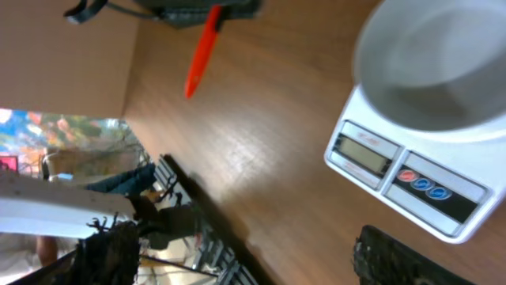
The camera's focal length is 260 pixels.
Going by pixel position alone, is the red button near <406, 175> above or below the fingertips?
above

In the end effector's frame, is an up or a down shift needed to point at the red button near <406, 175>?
down

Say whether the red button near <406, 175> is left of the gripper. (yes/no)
no

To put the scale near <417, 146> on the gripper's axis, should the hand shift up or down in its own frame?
down

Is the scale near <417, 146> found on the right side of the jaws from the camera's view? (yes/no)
yes

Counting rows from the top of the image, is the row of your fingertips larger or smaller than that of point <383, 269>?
smaller

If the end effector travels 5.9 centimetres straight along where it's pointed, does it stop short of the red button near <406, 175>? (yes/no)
yes

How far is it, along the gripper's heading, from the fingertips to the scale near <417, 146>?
14.8 centimetres

